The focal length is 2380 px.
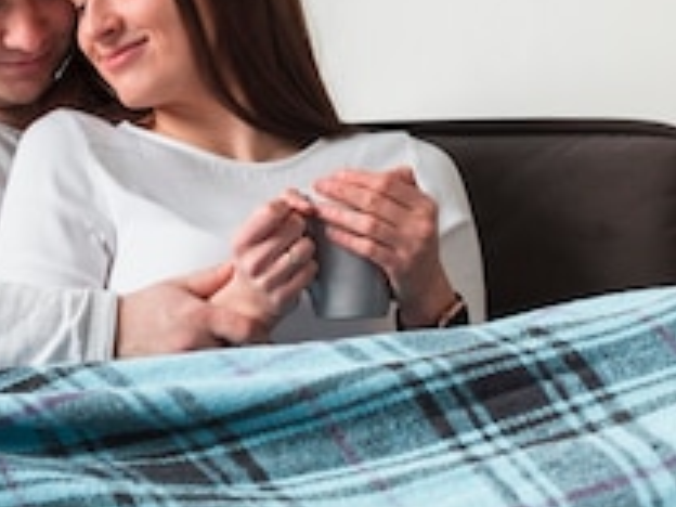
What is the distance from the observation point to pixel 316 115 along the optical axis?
238 cm

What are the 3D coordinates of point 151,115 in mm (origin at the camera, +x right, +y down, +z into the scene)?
(-193, -142, 2448)

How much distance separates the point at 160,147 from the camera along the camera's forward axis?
235 centimetres

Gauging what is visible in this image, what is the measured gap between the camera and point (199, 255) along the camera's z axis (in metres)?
2.22

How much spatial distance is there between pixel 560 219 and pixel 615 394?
724 mm

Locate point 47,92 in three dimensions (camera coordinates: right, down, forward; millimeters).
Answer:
(-306, -169, 2500)

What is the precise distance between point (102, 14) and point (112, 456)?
0.69 meters

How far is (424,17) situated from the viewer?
283 centimetres

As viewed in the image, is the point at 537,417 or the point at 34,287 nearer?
the point at 537,417

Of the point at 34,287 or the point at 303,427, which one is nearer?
the point at 303,427

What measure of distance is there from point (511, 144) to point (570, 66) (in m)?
0.35

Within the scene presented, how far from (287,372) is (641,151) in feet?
2.59

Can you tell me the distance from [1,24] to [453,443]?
33.9 inches

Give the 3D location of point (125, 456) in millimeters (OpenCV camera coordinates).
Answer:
(-155, 147, 1740)

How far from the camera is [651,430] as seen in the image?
66.5 inches

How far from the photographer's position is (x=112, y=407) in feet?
5.70

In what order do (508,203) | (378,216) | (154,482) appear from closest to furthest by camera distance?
(154,482)
(378,216)
(508,203)

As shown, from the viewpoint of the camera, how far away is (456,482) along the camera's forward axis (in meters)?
1.67

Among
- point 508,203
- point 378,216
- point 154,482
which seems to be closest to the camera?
point 154,482

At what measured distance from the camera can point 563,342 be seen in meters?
1.79

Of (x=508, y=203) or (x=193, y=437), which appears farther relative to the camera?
(x=508, y=203)

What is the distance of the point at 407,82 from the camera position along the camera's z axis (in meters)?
2.84

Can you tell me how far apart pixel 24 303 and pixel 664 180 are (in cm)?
72
